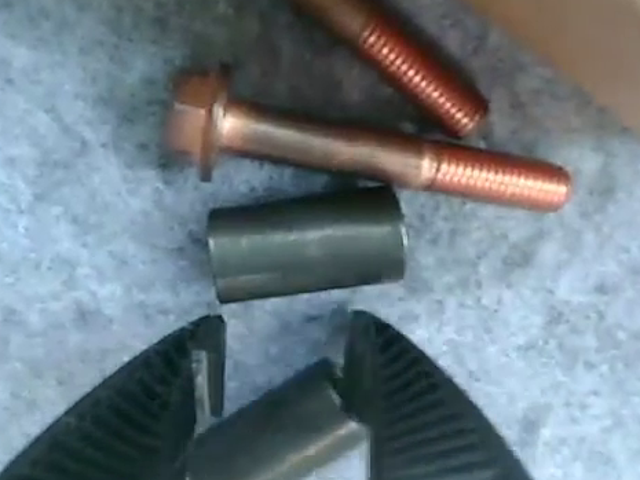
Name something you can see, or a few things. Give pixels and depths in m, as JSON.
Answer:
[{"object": "sleeve", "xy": [266, 440], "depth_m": 0.121}, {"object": "bolt", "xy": [362, 151], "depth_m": 0.106}]

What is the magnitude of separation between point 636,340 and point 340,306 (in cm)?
6.1

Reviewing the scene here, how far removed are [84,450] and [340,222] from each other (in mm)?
52

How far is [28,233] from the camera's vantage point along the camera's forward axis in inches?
4.60

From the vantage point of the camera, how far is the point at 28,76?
108 millimetres

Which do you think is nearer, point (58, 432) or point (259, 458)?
point (58, 432)

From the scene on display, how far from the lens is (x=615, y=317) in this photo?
0.420 ft

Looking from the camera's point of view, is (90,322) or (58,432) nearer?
(58,432)

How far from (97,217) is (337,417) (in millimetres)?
59

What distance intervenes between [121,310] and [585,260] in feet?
0.302

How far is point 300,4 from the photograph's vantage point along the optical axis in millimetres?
100

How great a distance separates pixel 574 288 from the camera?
0.126 metres

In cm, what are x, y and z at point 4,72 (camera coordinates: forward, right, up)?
(10.8, -5.6, 3.0)

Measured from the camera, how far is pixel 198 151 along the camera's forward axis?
0.329 ft

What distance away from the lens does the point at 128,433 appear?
9.1 centimetres

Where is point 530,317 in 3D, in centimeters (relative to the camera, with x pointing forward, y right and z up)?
(12.8, 4.3, -1.6)

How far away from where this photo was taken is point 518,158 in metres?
0.113
